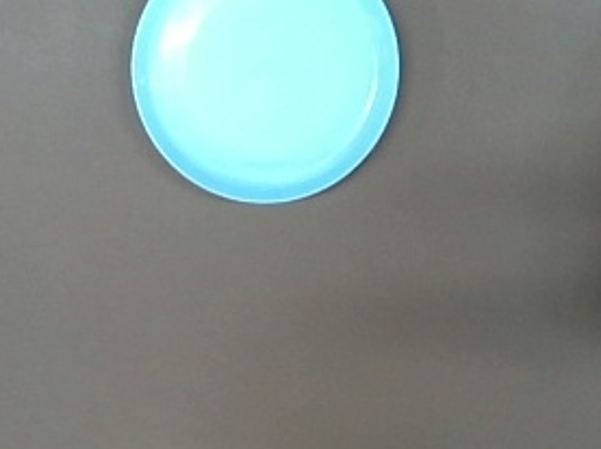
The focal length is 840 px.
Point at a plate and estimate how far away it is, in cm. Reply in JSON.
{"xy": [265, 44], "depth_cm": 58.7}
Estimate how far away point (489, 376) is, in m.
0.64
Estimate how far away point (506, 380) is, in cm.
63.6
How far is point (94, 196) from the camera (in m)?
0.62
